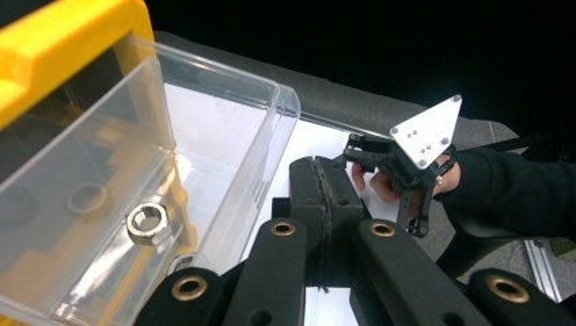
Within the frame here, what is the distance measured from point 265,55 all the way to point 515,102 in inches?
47.30

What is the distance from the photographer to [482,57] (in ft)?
3.994

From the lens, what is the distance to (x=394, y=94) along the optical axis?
1.479 m

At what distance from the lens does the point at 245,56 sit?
1.545m

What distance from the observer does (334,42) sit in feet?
4.399

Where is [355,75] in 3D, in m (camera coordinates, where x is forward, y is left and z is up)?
(1.452, -0.332, 0.433)

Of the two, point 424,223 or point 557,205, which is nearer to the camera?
point 424,223

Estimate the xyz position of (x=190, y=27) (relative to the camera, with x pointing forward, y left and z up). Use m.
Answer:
(1.482, 0.490, 0.684)

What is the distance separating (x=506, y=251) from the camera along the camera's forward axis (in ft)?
4.038

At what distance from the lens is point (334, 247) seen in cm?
8.2

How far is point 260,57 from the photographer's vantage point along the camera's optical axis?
1.525 metres

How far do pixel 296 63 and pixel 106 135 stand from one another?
145.7 centimetres

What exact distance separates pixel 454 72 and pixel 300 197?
147.6cm

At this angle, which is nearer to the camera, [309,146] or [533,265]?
[309,146]

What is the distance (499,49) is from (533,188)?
1.060 m

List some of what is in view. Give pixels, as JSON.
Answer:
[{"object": "steel nut", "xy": [148, 224]}]

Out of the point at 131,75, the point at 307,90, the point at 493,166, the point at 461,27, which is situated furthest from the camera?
the point at 307,90

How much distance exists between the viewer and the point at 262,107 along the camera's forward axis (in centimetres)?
15.5
